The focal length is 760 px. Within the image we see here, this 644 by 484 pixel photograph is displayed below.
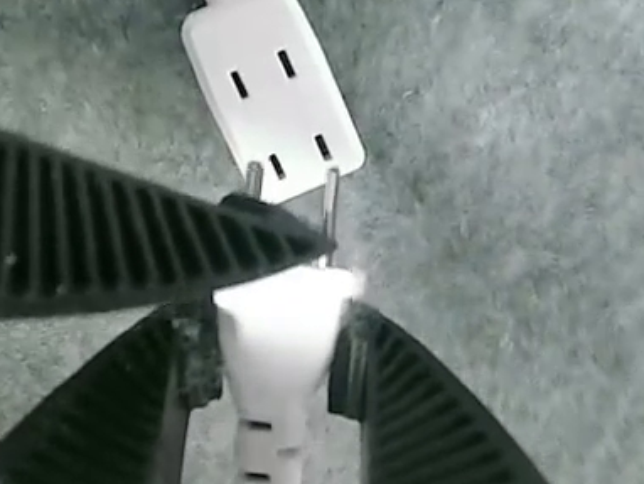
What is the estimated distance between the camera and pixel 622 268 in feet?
0.715

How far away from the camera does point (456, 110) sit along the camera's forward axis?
19.6cm

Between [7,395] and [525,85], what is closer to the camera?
[525,85]

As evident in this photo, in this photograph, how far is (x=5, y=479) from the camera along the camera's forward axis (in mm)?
84

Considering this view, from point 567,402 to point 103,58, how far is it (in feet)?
0.544

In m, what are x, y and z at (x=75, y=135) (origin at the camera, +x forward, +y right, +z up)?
(0.191, -0.063, 0.027)

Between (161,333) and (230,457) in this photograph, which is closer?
(161,333)

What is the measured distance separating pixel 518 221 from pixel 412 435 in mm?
124

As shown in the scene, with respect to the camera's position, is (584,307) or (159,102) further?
(584,307)

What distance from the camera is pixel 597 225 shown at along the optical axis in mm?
212

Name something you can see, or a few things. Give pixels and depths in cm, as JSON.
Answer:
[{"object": "white two-prong plug", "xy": [270, 424], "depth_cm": 11.9}]

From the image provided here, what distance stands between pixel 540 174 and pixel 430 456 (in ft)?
0.418

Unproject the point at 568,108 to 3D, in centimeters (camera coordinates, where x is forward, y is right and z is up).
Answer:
(19.8, 6.5, 3.5)

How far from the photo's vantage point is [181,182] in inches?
7.81

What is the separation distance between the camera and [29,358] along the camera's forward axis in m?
0.214

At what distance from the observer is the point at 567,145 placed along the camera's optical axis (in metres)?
0.202

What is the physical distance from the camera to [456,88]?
0.194 metres

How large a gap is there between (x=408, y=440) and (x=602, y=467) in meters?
0.173
